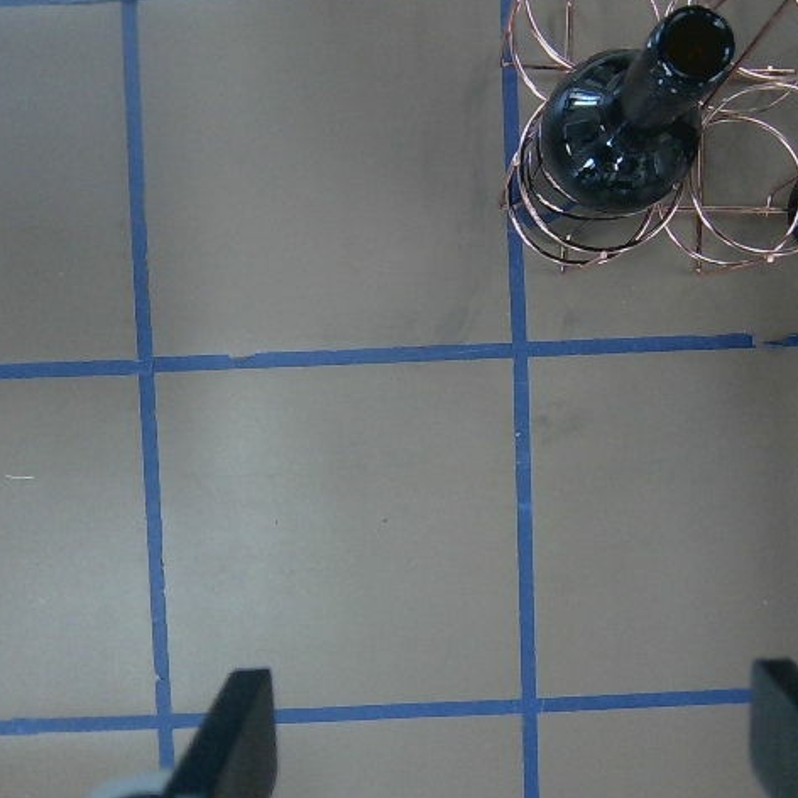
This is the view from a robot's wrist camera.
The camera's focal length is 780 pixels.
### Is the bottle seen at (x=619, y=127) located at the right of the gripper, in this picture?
Yes.

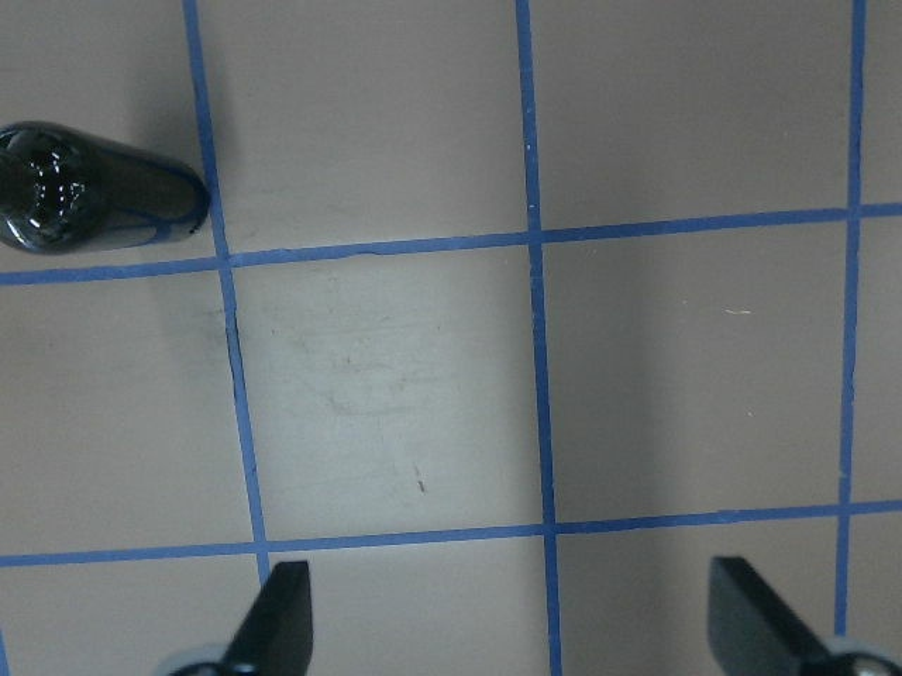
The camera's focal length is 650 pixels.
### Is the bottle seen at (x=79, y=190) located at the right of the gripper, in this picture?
No.

